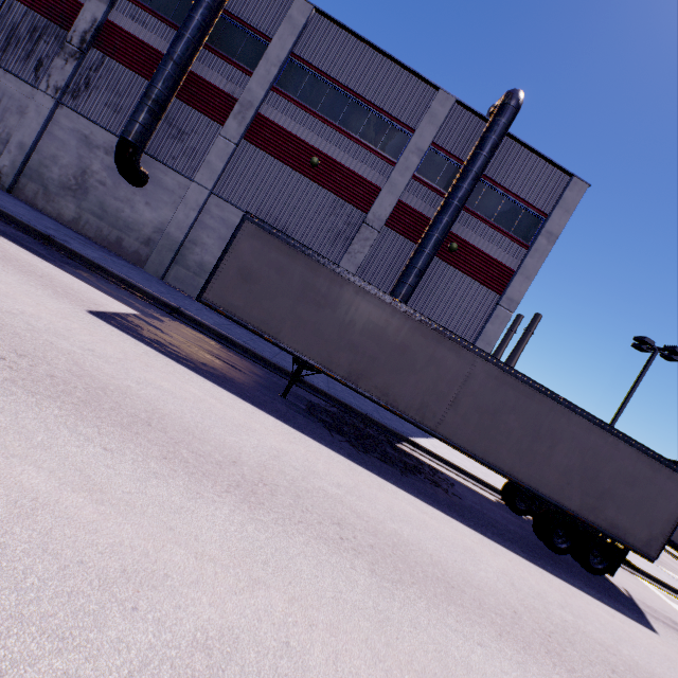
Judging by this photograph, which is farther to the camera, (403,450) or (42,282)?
(403,450)

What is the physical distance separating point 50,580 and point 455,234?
18.2 meters

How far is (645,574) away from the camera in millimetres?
13602

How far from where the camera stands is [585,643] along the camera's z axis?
566 centimetres

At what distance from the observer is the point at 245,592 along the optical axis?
3.05 metres

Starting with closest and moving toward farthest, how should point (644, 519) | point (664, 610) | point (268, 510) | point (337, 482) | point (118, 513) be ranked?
point (118, 513)
point (268, 510)
point (337, 482)
point (644, 519)
point (664, 610)

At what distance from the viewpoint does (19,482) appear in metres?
2.87

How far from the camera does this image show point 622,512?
9.88m

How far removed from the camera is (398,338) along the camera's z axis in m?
9.59

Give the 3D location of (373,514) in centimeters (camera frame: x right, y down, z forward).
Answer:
(60, 305, 589)

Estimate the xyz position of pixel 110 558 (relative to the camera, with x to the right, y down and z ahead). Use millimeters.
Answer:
(-1803, 1736, 2678)

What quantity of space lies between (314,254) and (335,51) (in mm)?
13523

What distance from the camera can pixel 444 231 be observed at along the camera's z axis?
15289mm

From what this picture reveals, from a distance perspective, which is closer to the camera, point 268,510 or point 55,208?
point 268,510

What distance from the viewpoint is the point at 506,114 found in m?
15.1

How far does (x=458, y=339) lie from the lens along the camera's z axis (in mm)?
9617

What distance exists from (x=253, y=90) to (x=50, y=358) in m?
16.5

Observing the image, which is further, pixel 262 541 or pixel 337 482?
pixel 337 482

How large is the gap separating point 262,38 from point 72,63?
882 centimetres

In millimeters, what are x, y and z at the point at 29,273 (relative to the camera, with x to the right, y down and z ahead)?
(-7191, -1512, 7867)

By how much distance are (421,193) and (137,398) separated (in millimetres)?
16068

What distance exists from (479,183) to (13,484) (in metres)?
19.7

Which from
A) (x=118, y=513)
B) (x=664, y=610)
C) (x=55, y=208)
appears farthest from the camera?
(x=55, y=208)
